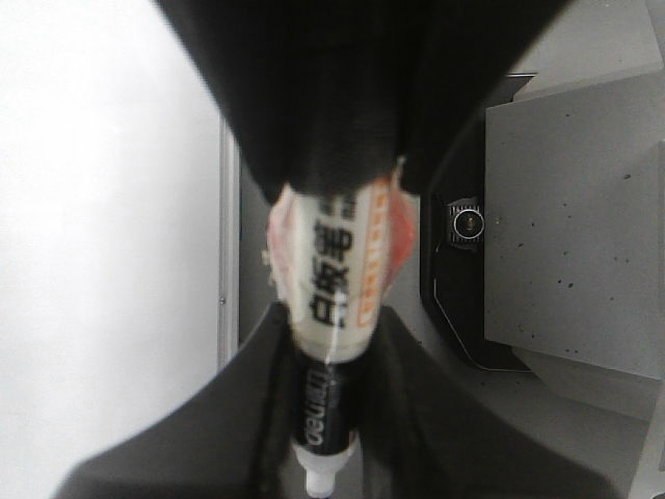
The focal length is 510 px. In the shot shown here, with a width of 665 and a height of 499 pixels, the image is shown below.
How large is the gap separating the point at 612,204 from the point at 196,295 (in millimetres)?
433

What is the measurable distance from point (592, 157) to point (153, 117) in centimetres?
46.7

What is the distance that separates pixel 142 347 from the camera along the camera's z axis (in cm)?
32.8

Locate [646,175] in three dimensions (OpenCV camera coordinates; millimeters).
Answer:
(300, -49, 492)

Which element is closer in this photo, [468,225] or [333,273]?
[333,273]

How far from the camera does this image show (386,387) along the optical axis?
0.090 m

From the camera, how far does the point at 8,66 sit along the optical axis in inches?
10.36

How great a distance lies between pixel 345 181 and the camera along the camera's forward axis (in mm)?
75

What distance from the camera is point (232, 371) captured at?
0.089 meters

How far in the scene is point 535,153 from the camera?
0.679m

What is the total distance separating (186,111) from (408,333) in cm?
29.3

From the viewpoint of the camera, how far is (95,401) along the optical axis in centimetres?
30.3

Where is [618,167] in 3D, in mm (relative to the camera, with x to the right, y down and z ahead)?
(294, -60, 529)

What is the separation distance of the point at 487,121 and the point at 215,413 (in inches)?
32.39

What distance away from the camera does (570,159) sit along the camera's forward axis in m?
0.604

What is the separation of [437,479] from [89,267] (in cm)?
28.3

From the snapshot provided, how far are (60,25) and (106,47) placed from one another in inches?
1.08

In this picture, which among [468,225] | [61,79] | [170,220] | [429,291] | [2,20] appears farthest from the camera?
[429,291]

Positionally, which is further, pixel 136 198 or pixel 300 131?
pixel 136 198

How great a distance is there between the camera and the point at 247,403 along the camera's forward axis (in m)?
0.077

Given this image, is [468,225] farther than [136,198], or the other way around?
[468,225]

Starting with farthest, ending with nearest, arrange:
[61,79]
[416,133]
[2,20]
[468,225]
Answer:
[468,225], [61,79], [2,20], [416,133]

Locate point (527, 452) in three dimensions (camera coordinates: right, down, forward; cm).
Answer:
(2.5, 2.9, 6.7)
